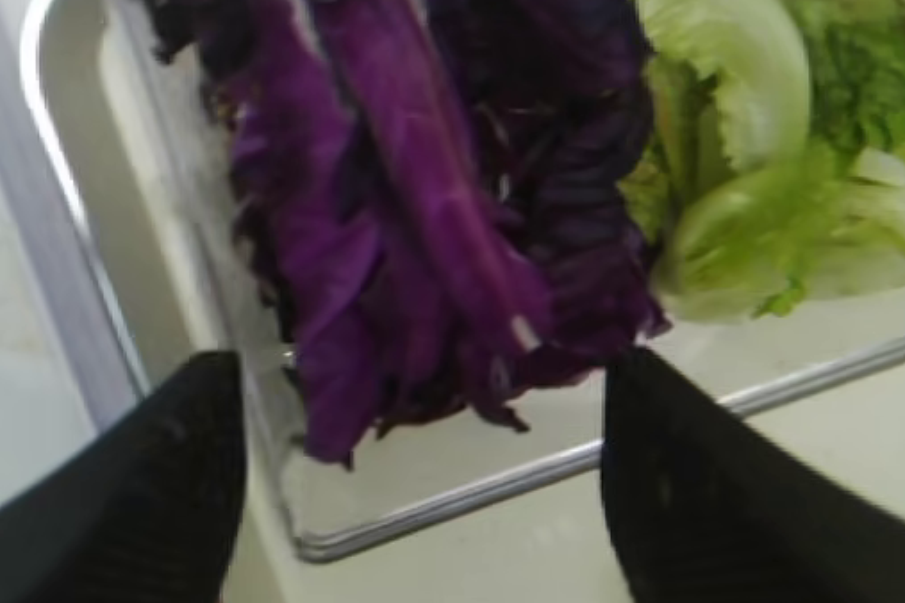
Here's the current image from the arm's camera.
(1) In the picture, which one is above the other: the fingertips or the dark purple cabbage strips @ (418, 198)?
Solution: the dark purple cabbage strips @ (418, 198)
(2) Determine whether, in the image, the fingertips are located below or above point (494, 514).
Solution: above
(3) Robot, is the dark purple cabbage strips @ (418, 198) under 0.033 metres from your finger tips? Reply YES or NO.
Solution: NO
